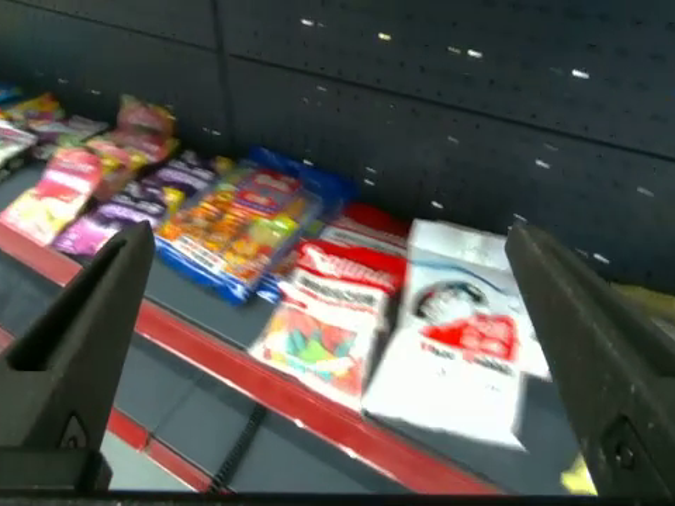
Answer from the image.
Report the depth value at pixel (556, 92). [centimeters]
47cm.
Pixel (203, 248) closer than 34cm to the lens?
No.
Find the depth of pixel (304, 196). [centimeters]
62cm.
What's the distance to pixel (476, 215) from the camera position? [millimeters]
603mm.
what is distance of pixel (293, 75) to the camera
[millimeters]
591mm.
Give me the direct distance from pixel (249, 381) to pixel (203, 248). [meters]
0.17m.
